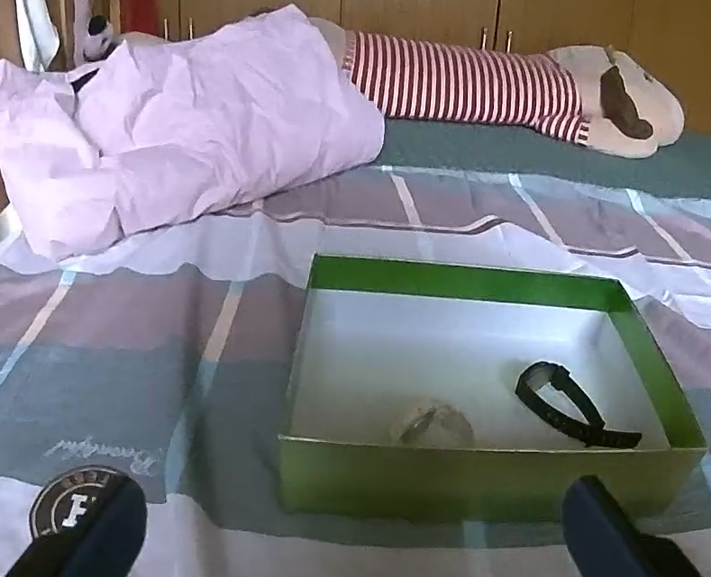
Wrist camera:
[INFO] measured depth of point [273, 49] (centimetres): 77.5
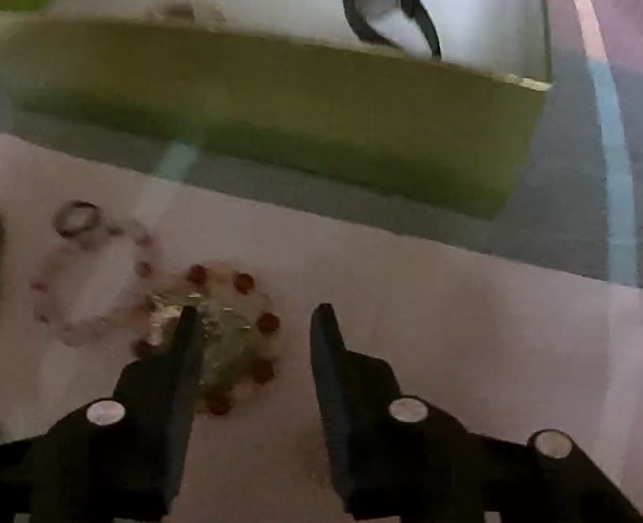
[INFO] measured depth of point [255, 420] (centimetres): 16.0
